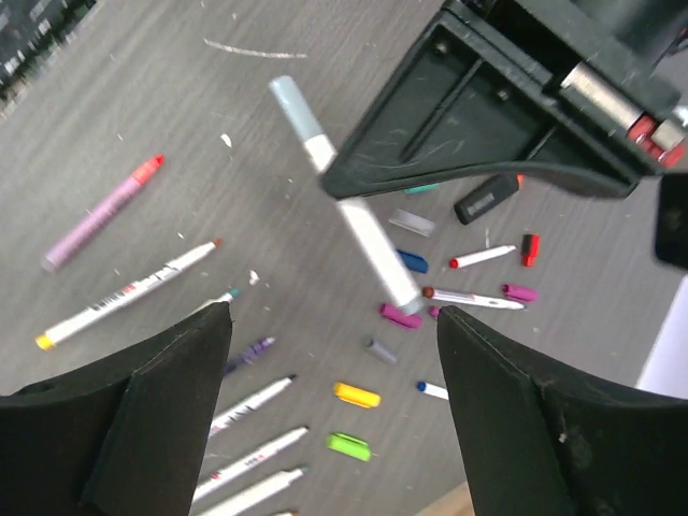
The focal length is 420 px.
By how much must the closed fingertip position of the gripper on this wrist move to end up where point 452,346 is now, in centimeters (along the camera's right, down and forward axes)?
(3.7, 0.8, -2.1)

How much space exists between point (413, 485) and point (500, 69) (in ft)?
1.271

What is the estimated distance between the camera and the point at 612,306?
52.1 cm

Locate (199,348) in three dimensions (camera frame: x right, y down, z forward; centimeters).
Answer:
(-3.8, 2.4, 11.7)

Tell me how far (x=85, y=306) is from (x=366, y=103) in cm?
27.0

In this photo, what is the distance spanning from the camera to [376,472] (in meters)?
0.392

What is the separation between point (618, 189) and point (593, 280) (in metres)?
0.404

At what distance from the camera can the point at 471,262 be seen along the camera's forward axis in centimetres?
41.3

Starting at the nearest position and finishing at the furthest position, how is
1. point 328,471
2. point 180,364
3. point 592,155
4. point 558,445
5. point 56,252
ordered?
1. point 558,445
2. point 180,364
3. point 592,155
4. point 56,252
5. point 328,471

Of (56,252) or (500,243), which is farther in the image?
(500,243)

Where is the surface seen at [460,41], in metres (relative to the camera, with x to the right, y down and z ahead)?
(0.044, -0.080, 0.152)

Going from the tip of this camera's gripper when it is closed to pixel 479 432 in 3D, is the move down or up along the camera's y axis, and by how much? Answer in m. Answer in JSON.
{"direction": "down", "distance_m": 0.024}

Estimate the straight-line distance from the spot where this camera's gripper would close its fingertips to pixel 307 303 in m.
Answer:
0.206

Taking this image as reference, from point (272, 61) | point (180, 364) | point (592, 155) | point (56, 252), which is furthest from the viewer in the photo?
point (272, 61)

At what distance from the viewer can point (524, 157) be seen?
0.539 ft

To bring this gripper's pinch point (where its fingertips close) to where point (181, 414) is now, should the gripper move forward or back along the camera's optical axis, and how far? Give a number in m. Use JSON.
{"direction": "back", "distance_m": 0.046}

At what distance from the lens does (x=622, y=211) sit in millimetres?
518

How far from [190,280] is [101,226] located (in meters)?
0.070

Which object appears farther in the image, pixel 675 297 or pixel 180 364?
pixel 675 297

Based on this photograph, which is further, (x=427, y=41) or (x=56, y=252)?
(x=56, y=252)

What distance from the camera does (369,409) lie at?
15.11 inches

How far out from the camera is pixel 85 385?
3.00 inches

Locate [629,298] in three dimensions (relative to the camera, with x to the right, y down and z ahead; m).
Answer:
(0.372, 0.045, 0.534)

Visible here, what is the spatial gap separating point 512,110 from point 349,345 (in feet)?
0.834

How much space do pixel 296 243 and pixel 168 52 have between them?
16.7cm

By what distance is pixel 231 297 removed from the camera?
1.051 feet

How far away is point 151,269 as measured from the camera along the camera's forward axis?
0.990ft
